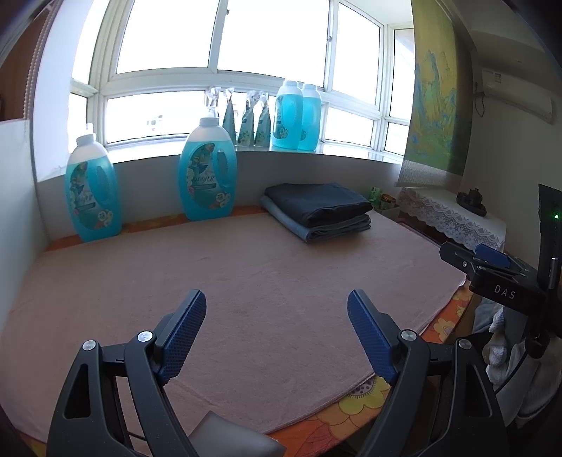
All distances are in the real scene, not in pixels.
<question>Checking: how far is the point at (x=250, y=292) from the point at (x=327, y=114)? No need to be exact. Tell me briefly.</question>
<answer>Around 157 cm.</answer>
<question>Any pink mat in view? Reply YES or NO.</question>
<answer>YES.</answer>
